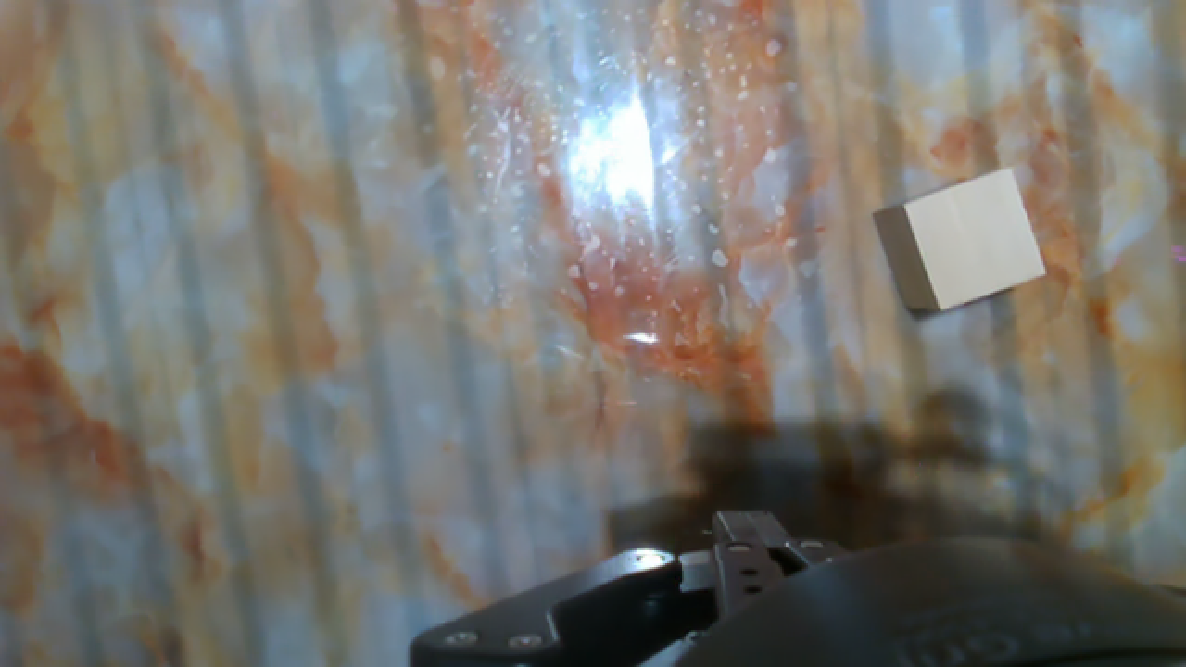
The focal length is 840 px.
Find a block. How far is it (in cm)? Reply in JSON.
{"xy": [957, 234], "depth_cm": 36.8}
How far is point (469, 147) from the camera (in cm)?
42.5
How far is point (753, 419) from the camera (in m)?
0.428
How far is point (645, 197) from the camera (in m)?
0.422
